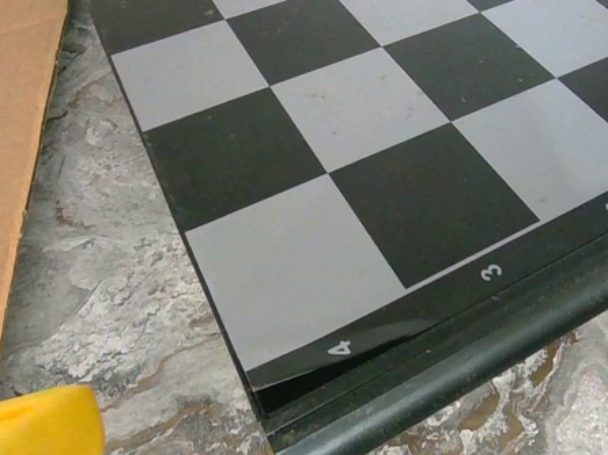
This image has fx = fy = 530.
(1) Not the pixel distance, the real one: how far is pixel (456, 65) from pixel (335, 300)? Measure in centimetres.
Solution: ~8.9 cm
(2) Along the viewing direction, how far away is pixel (366, 390)? Measure in centimetres.
Solution: ~10.8 cm
(3) Next, the distance between pixel (328, 294) and pixel (593, 379). Measure in centimetres.
Solution: ~8.3 cm
(4) how far away is pixel (249, 158) from the camera in this shot
Measure in centimetres.
Solution: ~14.7 cm
